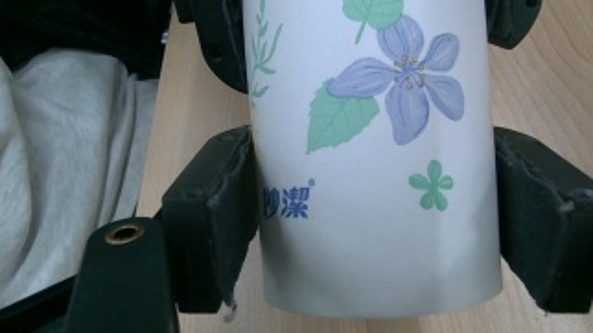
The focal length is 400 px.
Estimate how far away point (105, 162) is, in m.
0.23
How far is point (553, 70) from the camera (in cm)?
21.7
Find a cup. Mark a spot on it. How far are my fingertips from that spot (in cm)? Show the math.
Where the fingertips would meet: at (367, 157), depth ≈ 11.2 cm
Cup: at (371, 142), depth ≈ 6.8 cm
Forward = object depth - fingertip depth = 6.8 - 11.2 = -4.4 cm
Right of the fingertips ≈ -0.3 cm
Down from the fingertips ≈ -0.5 cm
Distance = sqrt(forward^2 + right^2 + down^2) = sqrt((-4.4)^2 + (-0.3)^2 + (-0.5)^2) = 4.4 cm
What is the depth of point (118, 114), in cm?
27.1
